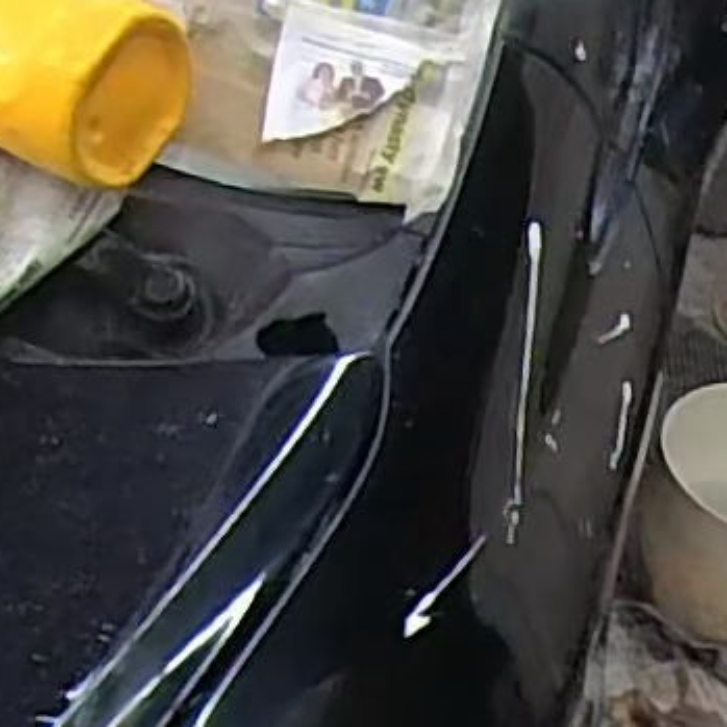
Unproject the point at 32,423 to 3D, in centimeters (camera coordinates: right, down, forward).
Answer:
(-13.4, 2.4, 49.3)

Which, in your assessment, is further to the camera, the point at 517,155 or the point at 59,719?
the point at 517,155

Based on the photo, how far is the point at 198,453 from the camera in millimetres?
506

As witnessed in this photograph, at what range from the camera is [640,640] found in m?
1.694

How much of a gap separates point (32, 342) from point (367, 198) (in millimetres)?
183

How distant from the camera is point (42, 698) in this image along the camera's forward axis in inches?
17.21

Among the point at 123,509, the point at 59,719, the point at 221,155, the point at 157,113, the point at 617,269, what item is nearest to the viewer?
the point at 59,719

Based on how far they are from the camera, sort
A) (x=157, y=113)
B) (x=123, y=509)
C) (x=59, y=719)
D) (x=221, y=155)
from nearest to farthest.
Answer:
(x=59, y=719)
(x=123, y=509)
(x=157, y=113)
(x=221, y=155)

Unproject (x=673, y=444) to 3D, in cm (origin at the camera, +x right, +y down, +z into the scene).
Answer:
(44.7, 11.7, 174.7)

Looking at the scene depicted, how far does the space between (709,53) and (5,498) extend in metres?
0.632

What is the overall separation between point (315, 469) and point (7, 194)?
0.591 feet

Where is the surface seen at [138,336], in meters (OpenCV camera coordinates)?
(-0.106, -0.013, 0.570)

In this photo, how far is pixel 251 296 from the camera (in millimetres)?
575

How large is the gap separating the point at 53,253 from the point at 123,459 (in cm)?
9.5

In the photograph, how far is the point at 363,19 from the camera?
636 millimetres

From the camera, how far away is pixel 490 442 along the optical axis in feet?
2.341

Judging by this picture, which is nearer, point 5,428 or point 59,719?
point 59,719

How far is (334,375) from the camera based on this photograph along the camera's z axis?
1.752 ft

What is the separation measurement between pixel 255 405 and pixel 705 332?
6.419 ft

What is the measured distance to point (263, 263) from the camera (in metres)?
0.580

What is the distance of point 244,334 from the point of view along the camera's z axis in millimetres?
551

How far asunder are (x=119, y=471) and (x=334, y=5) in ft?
0.935

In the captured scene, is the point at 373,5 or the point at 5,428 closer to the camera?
the point at 5,428
